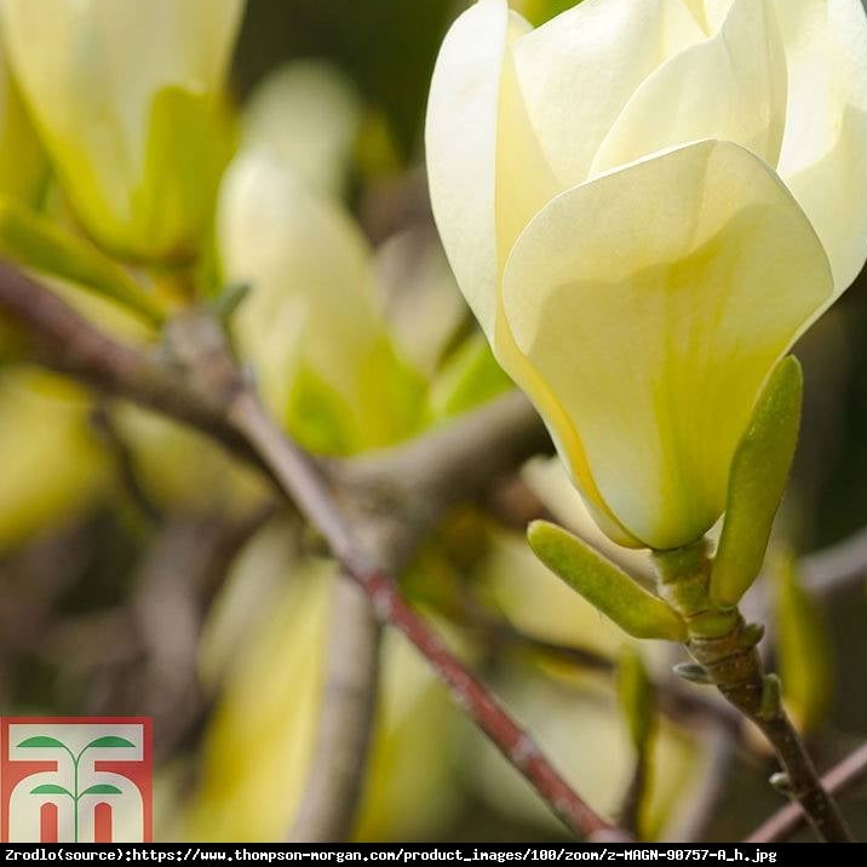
So how far away from us is the curved petal at column 661, row 322 in this picture? A rough figure will do. approximately 30 cm
How far is the point at column 280, row 371 away from the curved petal at column 661, row 322? A rough figure will do. approximately 17 cm
What's the depth of the yellow magnolia flower at column 659, row 210 in this frame? A rough figure will do. approximately 29 cm
Guess how far the green bud sheath at column 757, row 484 is from the lens. A rough figure will do. approximately 30 cm
How long would a straight line from the point at column 746, row 62 to the yellow magnolia flower at column 659, row 210 be? A rough figure will do. approximately 2 cm
Find the distance between the flower bud at column 313, row 313 and the camera. A rough figure will do. approximately 46 cm
How far from the camera would you say the point at column 746, row 62 is? A rough figure will do. approximately 30 cm
is the camera less than 20 cm away from the thin twig at column 396, row 606
Return a boolean. false
